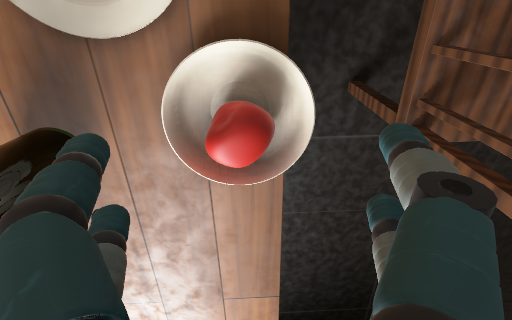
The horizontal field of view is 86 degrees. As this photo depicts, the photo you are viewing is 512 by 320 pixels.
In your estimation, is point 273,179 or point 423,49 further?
point 423,49

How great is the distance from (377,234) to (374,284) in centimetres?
204.4

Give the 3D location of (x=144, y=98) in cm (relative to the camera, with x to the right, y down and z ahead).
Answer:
(-15.2, -8.4, 37.4)

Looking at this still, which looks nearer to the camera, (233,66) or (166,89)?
(166,89)

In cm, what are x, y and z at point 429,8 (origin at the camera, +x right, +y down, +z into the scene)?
(39.7, -34.7, 62.9)

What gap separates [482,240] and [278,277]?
550 millimetres

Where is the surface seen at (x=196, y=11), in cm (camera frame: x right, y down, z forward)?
(-7.1, -17.7, 32.7)

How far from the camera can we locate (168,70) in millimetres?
358

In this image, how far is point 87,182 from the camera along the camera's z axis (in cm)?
8.6

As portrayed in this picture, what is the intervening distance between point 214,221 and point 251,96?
0.765 ft

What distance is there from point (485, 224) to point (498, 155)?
1.78 meters

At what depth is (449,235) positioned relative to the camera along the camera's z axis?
0.182ft

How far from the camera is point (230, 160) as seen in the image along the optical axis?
0.32 metres

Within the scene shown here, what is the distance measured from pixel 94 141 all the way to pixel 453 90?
84.3cm

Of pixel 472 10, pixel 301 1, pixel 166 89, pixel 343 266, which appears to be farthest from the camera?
pixel 343 266

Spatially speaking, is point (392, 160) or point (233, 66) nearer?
point (392, 160)

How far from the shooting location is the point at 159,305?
0.59 m

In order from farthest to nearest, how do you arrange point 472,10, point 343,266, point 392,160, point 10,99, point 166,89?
1. point 343,266
2. point 472,10
3. point 10,99
4. point 166,89
5. point 392,160

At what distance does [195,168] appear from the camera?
37.3cm

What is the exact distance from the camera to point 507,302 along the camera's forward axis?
2001 mm

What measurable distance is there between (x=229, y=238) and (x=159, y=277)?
0.571 ft

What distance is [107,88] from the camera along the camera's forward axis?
0.37 m

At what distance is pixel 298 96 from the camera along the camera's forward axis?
1.163 feet
